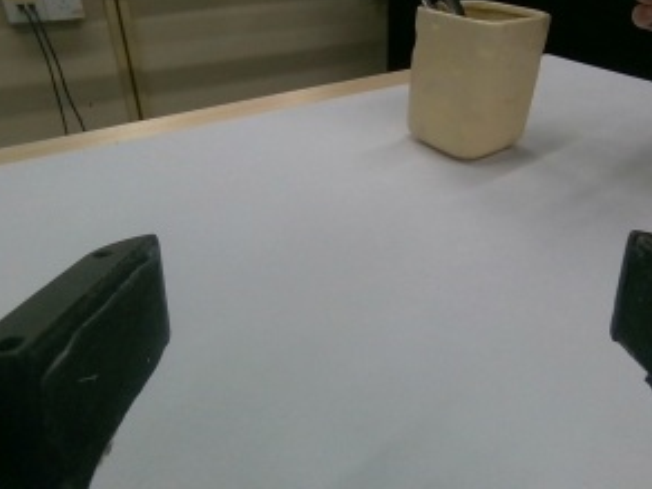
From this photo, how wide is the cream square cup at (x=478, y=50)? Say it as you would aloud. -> Ninety-seven millimetres.
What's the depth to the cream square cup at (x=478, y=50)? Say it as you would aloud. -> Three hundred forty-one millimetres.
